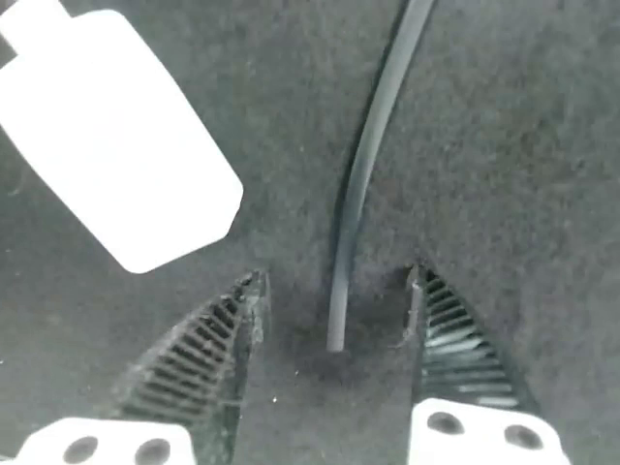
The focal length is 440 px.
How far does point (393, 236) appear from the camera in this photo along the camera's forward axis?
0.119 m

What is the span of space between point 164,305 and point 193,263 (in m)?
0.020

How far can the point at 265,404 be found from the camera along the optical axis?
0.157m

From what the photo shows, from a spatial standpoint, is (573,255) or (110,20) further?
(573,255)

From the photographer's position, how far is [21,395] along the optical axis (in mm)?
167

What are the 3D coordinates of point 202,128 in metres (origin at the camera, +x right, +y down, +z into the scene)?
(-0.025, -0.024, 0.108)

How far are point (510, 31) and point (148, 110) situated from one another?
82mm

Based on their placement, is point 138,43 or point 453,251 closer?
point 138,43

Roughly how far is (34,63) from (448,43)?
93mm

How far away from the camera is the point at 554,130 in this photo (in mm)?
101

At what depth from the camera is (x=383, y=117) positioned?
0.102 m

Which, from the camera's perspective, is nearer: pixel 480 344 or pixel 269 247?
pixel 480 344

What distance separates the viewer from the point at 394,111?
0.102m

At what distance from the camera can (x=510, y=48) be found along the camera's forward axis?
0.094 meters

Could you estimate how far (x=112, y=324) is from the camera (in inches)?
5.67

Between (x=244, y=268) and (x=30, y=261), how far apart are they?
6.5cm

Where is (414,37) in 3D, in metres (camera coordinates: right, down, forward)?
(0.023, -0.040, 0.094)
